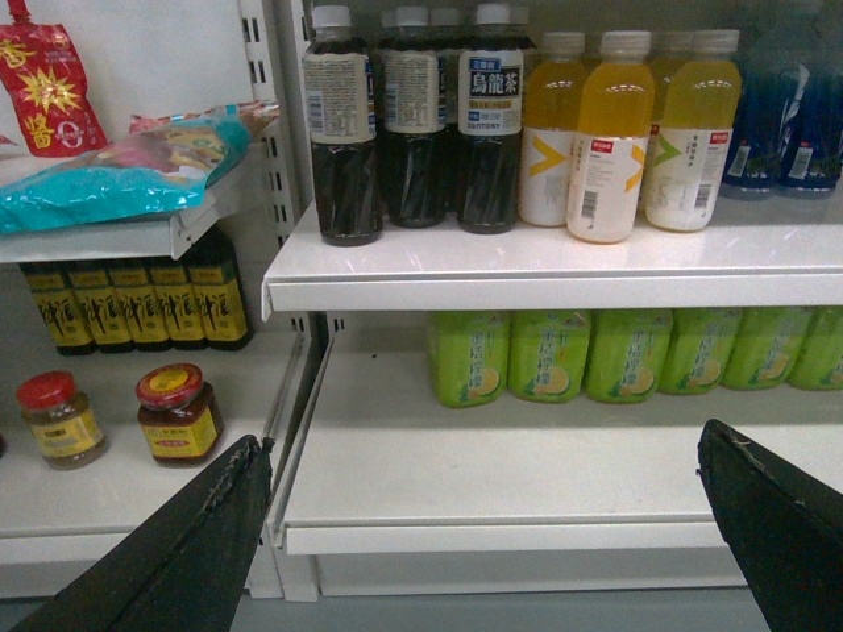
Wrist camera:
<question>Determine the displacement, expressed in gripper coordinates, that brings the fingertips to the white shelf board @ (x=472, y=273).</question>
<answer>1.3 in right, 5.3 in down, 14.2 in forward</answer>
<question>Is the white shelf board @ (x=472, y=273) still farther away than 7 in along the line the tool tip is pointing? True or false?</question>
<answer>True</answer>
